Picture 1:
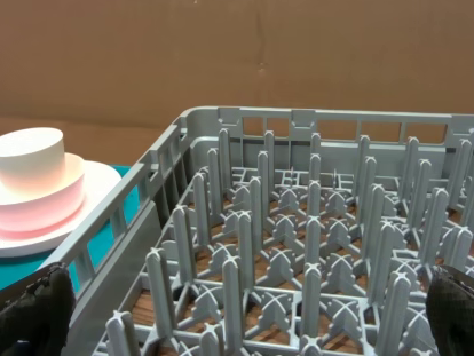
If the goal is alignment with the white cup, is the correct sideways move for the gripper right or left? Left
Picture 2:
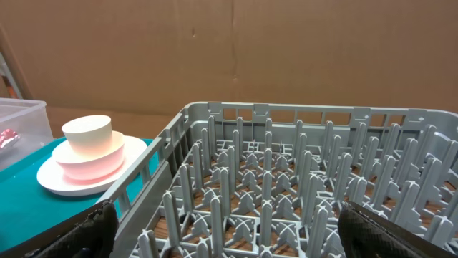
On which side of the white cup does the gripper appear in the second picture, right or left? Right
